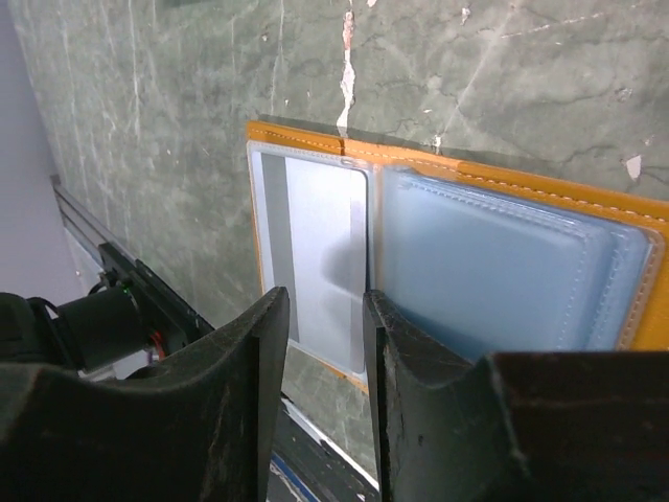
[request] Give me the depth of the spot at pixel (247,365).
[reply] about 92 mm
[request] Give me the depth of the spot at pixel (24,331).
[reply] about 289 mm
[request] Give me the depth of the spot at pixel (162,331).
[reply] about 341 mm
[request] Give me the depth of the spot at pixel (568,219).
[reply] about 91 mm
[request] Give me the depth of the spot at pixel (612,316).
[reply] about 91 mm
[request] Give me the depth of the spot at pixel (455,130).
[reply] about 110 mm
